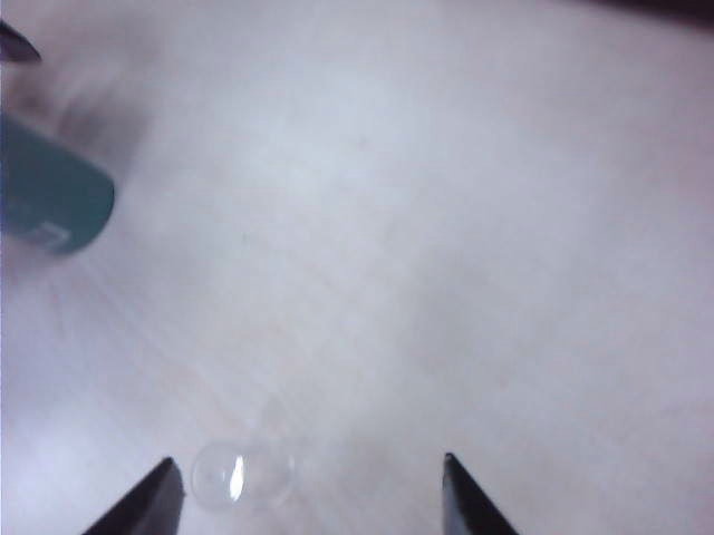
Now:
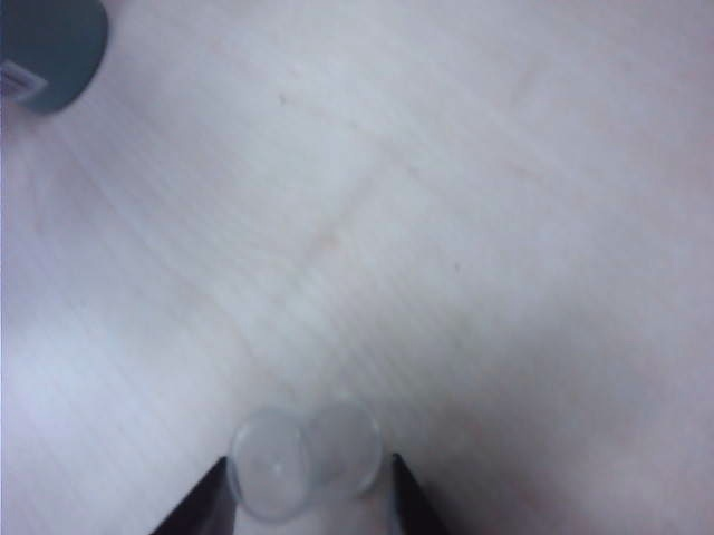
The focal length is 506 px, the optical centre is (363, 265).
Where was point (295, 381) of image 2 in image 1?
[252, 427]
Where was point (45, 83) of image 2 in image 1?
[69, 233]
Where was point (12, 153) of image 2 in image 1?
[38, 278]
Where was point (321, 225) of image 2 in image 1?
[268, 321]
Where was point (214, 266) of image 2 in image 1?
[195, 353]
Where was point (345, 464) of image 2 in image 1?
[285, 476]
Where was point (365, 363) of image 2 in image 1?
[297, 409]
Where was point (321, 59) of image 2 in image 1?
[266, 214]
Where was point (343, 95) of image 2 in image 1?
[280, 237]
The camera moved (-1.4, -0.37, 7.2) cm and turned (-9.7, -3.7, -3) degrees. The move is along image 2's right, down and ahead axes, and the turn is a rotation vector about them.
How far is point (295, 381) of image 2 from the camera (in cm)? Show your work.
In image 1: (252, 427)
Lens distortion: small
Corrected for the turn = (252, 427) rotated by (9.7, 3.7, 3) degrees = (284, 330)
Parallax in y = 330 - 381 = -51 px
Pixels from centre = 330 - 265 = 65 px
Depth = (focal length * move down - pixels from centre * move ahead) / parallax = (506 * (-0.37) - 65 * 7.2) / (-51) = (-187.22 - 468) / (-51) = -655.22 / (-51) = 12.8 cm
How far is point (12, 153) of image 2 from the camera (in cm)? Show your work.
In image 1: (38, 278)
Lens distortion: small
Corrected for the turn = (38, 278) rotated by (9.7, 3.7, 3) degrees = (81, 177)
Parallax in x = 81 - 12 = 69 px
Pixels from centre = 81 - 363 = -282 px
Depth = (focal length * move right - pixels from centre * move ahead) / parallax = (506 * (-1.4) - (-282) * 7.2) / 69 = (-708.4 - (-2030.4)) / 69 = 1322 / 69 = 19.2 cm
